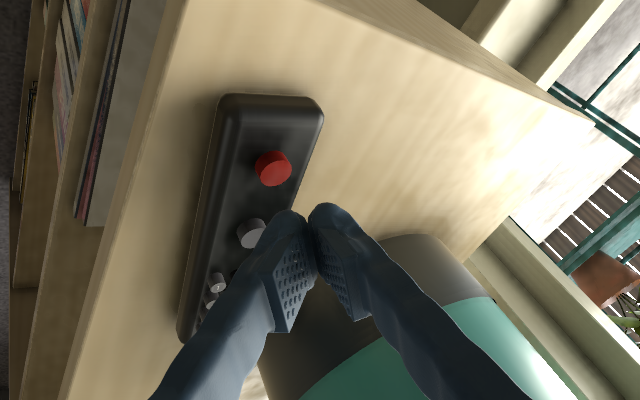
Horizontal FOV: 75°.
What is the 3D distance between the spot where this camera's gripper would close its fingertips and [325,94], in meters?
0.066

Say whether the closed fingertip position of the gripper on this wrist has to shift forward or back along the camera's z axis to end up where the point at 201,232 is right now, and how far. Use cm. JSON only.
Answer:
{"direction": "forward", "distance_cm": 2.0}

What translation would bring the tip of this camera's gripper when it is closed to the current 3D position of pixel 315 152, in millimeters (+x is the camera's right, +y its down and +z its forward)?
(1, -41, 37)

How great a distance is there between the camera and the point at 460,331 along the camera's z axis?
0.098 m

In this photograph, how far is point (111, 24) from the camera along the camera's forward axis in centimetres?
30.6

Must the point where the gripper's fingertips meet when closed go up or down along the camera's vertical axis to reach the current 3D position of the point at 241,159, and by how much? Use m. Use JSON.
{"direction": "up", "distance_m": 0.033}

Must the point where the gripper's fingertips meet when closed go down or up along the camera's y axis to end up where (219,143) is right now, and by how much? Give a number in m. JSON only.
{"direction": "up", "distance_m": 0.039}

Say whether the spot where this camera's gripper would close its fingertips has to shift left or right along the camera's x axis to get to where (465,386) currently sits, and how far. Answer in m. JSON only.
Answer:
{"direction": "right", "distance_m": 0.032}

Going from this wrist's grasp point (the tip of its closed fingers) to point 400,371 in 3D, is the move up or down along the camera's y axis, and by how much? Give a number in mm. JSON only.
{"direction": "down", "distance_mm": 82}

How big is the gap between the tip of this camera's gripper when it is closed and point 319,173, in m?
0.059

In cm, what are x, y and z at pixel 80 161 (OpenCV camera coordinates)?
(-21.1, -3.4, 37.0)

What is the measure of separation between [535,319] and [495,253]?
9.6 centimetres

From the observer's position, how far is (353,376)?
0.250 meters

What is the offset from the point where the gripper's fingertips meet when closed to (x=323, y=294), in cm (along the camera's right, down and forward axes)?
(0.5, 4.7, 10.6)

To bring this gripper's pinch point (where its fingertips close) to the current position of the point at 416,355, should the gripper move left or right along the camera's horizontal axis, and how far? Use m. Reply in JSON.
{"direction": "right", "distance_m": 0.027}

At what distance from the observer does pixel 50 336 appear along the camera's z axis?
51.5 cm

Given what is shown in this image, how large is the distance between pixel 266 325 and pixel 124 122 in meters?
0.260

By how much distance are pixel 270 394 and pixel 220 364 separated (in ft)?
0.718

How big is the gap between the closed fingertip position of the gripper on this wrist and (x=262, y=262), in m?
0.039

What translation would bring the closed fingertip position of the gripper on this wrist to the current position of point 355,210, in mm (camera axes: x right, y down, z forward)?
(26, -10, 91)
